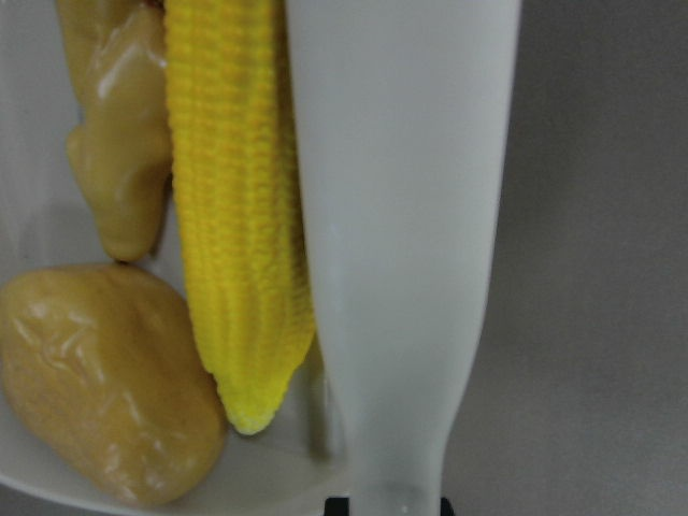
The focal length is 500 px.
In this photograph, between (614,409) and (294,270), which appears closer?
(294,270)

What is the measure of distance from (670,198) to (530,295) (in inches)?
1.97

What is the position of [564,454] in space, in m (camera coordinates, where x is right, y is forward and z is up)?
(0.080, 0.182, -0.073)

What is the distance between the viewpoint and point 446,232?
104 mm

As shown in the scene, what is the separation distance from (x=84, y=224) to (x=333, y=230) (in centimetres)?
13.3

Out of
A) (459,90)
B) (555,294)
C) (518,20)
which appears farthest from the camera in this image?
(555,294)

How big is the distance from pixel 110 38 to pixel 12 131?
0.08 metres

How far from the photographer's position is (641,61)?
13.9 cm

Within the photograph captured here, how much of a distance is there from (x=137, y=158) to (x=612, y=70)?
14.1 centimetres

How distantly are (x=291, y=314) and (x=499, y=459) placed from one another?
10.6cm

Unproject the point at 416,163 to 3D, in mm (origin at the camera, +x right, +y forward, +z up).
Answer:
(14, 98, 18)

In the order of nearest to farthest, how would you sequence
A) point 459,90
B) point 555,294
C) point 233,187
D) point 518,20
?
1. point 459,90
2. point 233,187
3. point 518,20
4. point 555,294

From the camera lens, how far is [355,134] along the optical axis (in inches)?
3.83

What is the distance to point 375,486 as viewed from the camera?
0.407ft

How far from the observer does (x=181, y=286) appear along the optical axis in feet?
0.60

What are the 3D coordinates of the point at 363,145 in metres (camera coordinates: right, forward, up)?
(0.004, 0.098, 0.022)

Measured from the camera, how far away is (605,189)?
0.499ft

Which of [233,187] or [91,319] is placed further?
[91,319]

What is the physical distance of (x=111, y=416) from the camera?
146 millimetres

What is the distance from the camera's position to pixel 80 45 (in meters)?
0.14

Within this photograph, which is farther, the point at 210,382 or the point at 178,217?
the point at 210,382

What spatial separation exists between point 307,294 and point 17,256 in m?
0.14

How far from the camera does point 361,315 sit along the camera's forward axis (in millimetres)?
111
